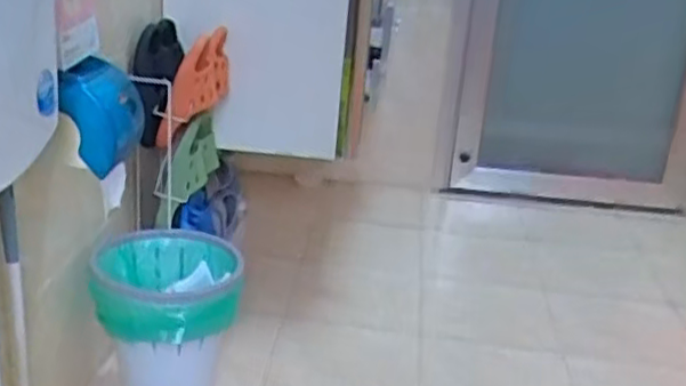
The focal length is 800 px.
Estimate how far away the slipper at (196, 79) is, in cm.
154.6
